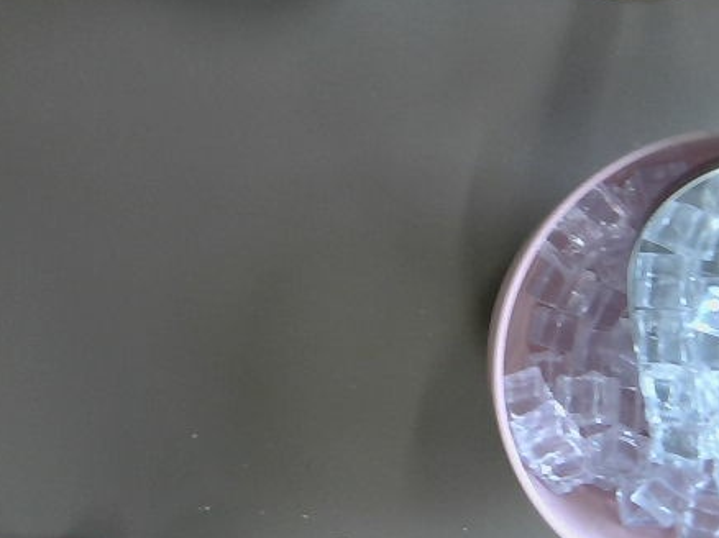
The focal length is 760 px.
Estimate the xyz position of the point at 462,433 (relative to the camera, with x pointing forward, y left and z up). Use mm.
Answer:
(411, -55, -89)

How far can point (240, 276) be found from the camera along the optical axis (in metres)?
0.40

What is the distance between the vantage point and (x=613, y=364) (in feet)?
1.17

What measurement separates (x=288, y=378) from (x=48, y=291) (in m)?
0.13

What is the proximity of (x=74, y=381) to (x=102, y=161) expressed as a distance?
11.6 cm

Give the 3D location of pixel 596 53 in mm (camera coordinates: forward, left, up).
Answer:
(413, -127, 116)

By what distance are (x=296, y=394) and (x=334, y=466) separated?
44 millimetres

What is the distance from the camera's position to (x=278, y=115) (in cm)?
39.8

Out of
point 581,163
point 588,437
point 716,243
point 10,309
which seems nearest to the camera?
point 716,243

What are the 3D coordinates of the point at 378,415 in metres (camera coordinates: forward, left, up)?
(0.407, -0.010, -0.079)

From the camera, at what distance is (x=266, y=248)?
1.310 feet

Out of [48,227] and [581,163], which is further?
[581,163]

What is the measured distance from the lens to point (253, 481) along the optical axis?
0.40m

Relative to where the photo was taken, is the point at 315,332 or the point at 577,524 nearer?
the point at 577,524

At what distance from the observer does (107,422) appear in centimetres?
39.4

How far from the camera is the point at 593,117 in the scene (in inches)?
16.27

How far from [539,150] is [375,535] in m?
0.23

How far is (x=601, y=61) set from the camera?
41.3cm

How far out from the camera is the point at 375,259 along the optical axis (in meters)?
0.40

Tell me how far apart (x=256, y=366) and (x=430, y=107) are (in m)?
0.17

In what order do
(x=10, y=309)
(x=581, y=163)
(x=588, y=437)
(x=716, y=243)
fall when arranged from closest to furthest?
(x=716, y=243) < (x=588, y=437) < (x=10, y=309) < (x=581, y=163)

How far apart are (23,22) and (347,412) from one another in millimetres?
264

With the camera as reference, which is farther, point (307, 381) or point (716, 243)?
point (307, 381)
